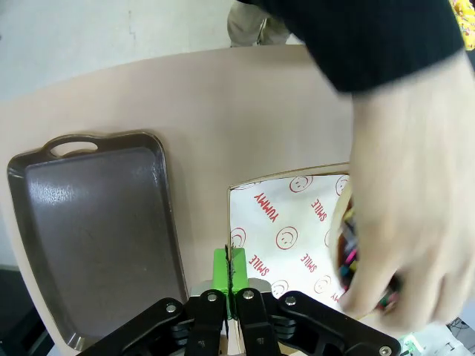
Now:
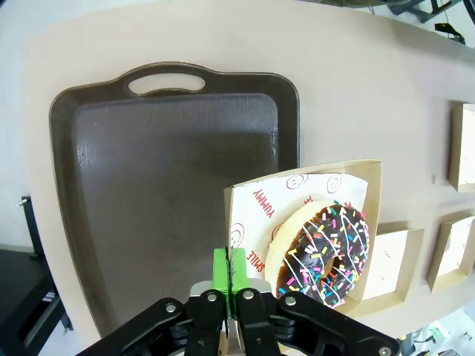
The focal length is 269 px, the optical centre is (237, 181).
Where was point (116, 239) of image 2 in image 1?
[61, 261]
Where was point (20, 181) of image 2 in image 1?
hidden
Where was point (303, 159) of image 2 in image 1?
[184, 196]
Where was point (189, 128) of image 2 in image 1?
[94, 179]
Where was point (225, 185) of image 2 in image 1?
[125, 221]
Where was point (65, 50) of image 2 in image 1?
[14, 123]
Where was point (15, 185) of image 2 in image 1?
hidden
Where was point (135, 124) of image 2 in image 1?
[60, 178]
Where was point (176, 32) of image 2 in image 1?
[79, 104]
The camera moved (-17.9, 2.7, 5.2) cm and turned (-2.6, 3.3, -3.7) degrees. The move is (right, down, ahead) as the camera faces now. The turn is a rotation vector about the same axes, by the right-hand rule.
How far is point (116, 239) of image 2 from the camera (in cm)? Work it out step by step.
In image 1: (61, 261)
Lens distortion: too large to triangulate
Depth by eye ≈ 32.0 cm
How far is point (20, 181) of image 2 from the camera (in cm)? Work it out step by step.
In image 1: hidden, so can't triangulate
Depth by eye ≈ 107.2 cm
